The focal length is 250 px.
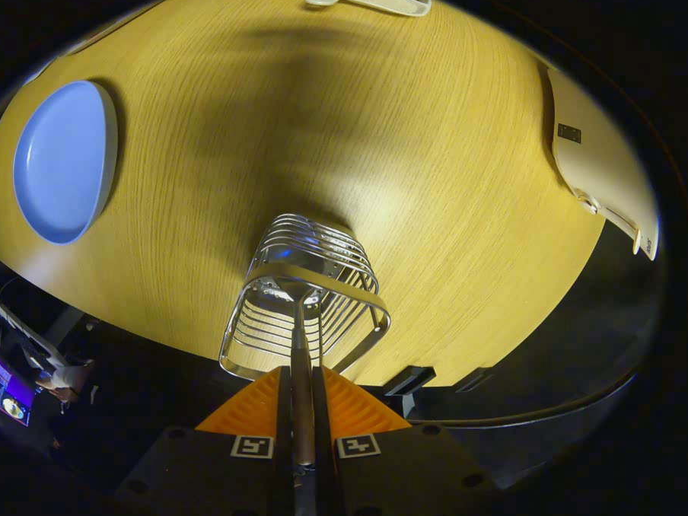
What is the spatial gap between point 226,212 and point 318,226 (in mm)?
75

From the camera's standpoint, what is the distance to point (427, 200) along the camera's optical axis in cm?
19.0

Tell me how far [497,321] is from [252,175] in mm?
350

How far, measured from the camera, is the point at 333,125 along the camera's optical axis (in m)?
0.153

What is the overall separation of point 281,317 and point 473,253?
0.205 metres

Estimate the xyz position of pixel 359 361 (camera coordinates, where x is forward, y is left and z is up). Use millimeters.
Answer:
(298, -24, -153)

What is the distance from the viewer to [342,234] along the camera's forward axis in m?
0.182

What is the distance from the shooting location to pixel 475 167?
0.575 ft

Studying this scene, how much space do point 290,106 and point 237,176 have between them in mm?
72

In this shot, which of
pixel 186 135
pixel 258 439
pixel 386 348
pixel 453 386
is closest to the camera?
pixel 258 439

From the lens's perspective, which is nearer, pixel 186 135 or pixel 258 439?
pixel 258 439

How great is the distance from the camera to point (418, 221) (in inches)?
7.83

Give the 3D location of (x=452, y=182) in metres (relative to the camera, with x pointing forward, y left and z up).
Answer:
(0.182, -0.090, 0.071)

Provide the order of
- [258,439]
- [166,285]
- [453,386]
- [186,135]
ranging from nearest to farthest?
[258,439] → [186,135] → [166,285] → [453,386]

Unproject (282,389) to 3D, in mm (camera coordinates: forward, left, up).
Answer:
(102, 28, -73)

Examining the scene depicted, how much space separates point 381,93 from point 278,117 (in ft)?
0.252

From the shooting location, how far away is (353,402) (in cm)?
9.6

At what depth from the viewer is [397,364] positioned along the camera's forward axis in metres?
0.313

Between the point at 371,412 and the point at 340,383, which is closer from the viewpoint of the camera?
the point at 371,412

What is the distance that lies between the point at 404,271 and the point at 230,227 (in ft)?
0.516

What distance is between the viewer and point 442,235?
208 millimetres

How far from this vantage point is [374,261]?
0.706 feet

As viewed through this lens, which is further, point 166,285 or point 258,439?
point 166,285
